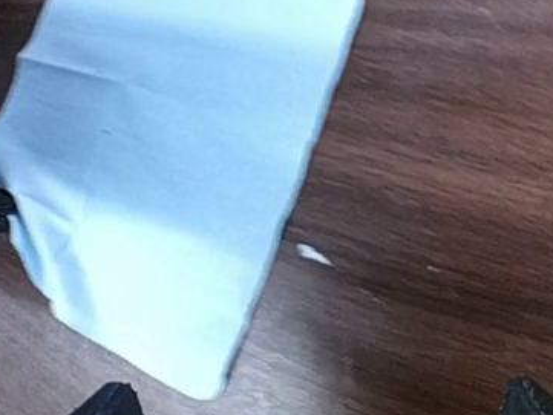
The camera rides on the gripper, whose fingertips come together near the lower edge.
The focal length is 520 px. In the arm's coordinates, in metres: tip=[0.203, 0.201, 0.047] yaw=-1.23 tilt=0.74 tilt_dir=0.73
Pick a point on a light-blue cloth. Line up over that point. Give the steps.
Light-blue cloth: at (150, 141)
Going straight down, the gripper lands at: (366, 374)
Error right in the image ≈ -0.069 m
Error up in the image ≈ 0.070 m
Image right, in the arm's axes = (cos(yaw), sin(yaw)) = (cos(-1.23), sin(-1.23)) = (0.334, -0.942)
Image up, in the arm's axes = (-sin(yaw), cos(yaw)) = (0.942, 0.334)
Move = error right · image right + error up · image up = -0.069 · (0.334, -0.942) + 0.070 · (0.942, 0.334) = (0.043, 0.088) m
Target = tip + move = (0.203, 0.201) + (0.043, 0.088) = (0.246, 0.289) m
Distance to move = √(0.043² + 0.088²) = 0.098 m
Lined up before moving (within 0.02 m)? 0.098 ≥ 0.02, so no
